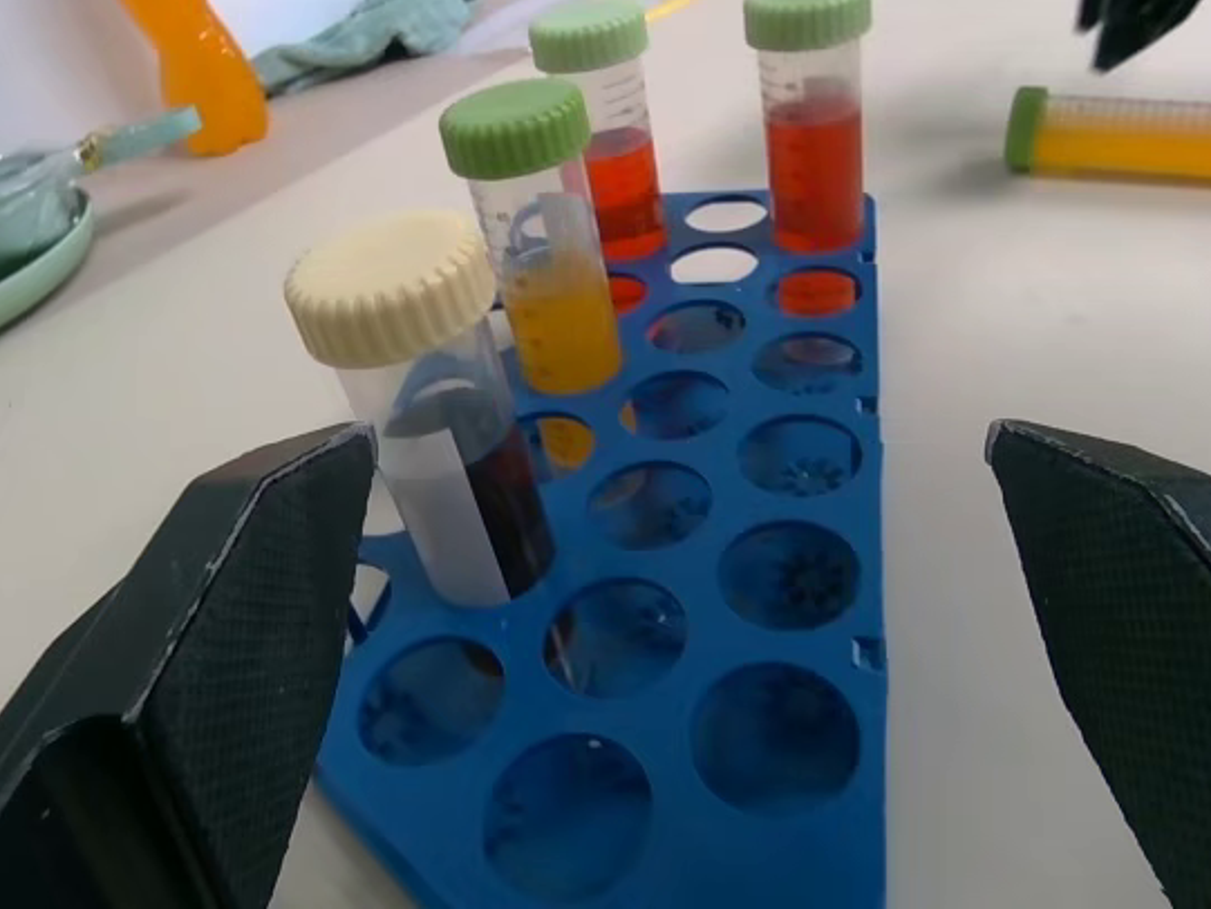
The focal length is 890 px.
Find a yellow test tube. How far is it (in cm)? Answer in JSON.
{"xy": [1059, 135], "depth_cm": 36.6}
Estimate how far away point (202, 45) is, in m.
0.569
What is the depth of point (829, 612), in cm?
16.7
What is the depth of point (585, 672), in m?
0.168
